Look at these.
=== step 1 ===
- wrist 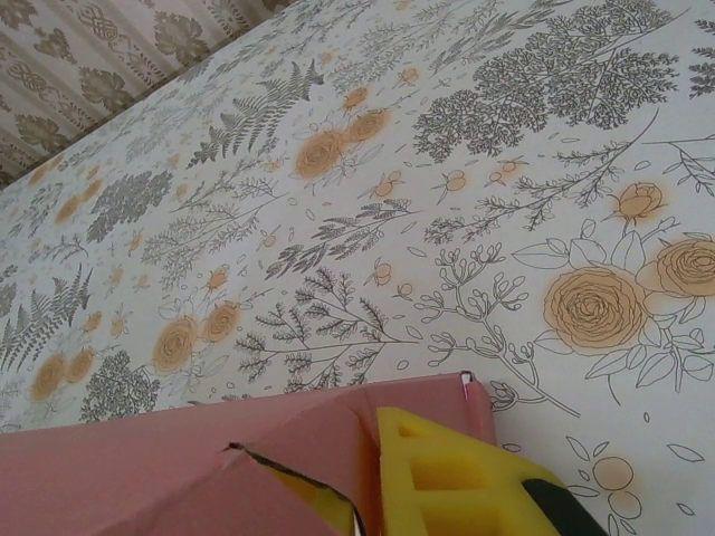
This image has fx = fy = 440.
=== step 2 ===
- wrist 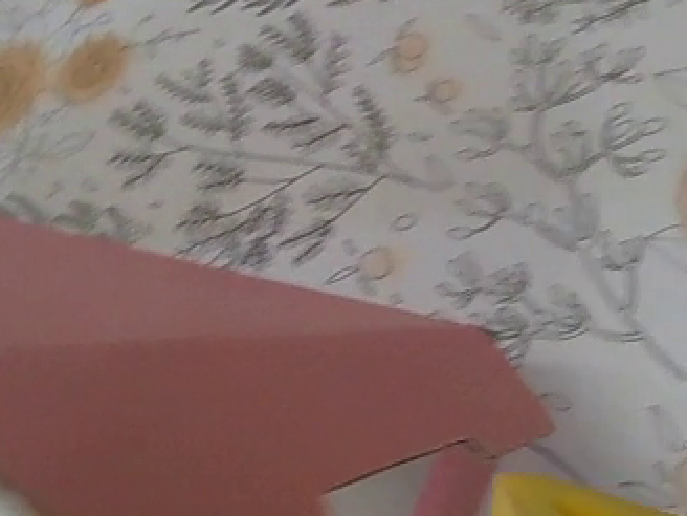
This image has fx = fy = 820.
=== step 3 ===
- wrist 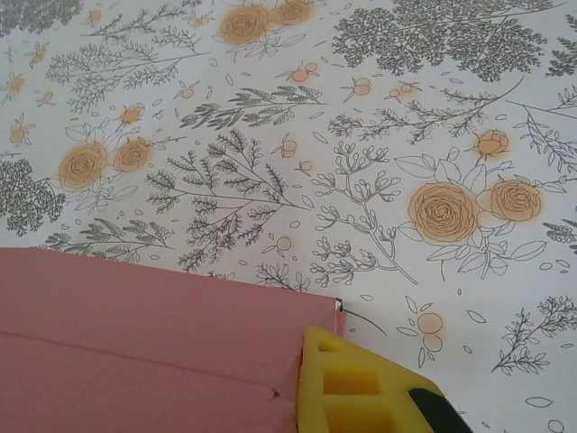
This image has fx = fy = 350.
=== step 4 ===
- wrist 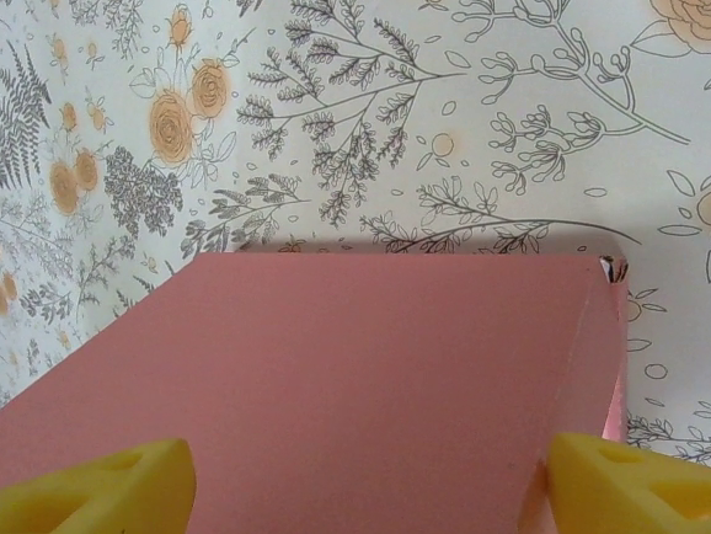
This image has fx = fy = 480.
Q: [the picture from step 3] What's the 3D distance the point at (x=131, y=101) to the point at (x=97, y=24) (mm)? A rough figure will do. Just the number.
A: 108
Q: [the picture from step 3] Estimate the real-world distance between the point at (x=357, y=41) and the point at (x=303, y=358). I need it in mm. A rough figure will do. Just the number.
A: 254
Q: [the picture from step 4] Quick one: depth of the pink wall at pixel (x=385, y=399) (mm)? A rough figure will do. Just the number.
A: 122
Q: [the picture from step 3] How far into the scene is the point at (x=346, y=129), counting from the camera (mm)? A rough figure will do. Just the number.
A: 240
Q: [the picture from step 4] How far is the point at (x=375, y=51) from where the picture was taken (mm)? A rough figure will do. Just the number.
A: 196
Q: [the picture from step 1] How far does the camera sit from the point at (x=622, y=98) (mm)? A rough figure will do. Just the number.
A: 228
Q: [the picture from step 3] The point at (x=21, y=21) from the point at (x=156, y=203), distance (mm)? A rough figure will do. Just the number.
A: 274
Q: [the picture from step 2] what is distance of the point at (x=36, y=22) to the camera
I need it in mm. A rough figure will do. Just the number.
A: 310
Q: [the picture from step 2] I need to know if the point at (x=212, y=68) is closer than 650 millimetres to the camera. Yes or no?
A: yes
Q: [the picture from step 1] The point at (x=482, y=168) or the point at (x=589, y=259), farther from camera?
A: point at (x=482, y=168)
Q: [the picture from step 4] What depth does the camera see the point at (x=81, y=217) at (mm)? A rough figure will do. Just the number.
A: 363
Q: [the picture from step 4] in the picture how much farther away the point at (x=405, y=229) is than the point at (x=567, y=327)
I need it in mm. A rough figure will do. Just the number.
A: 81
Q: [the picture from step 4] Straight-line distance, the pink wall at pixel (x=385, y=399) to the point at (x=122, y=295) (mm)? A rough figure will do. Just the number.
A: 292
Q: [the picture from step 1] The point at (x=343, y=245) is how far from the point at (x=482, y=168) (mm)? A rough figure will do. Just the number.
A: 94
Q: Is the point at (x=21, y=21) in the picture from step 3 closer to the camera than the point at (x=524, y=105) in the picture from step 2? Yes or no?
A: no
